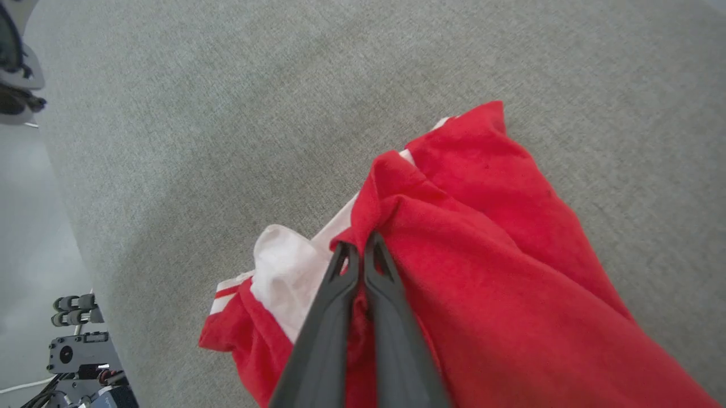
### What's the camera's distance to the white sleeve seen at (x=283, y=266) in centimeters? Format: JSON
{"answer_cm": 11.9}

### Can you tell how far the point at (x=283, y=222) is from the camera in centimeters? Format: JSON
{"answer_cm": 15.3}

### Camera distance of the red cloth seen at (x=482, y=226) in centimeters? Format: JSON
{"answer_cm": 10.9}

### From where this photo was taken, how far away is the point at (x=628, y=246) in centimeters? Format: JSON
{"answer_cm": 12.5}

### So how far away from us is the point at (x=315, y=66) in this picture in centimeters? Format: JSON
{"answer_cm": 17.5}

### How far is the red cloth seen at (x=482, y=226) from the white sleeve seen at (x=283, y=266) in centimeters? Format: JSON
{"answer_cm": 8.2}

